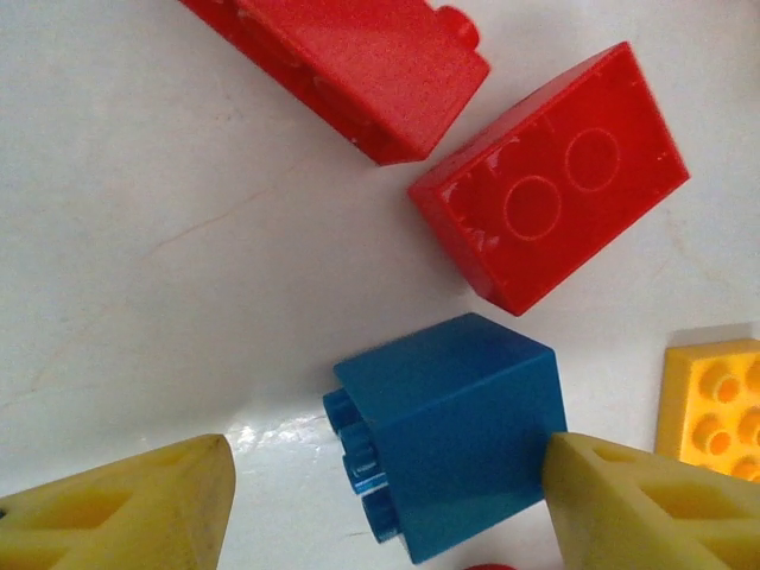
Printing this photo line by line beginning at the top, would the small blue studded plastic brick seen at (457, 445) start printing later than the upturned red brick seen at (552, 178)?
yes
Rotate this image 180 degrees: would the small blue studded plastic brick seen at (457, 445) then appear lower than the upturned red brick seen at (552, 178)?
no
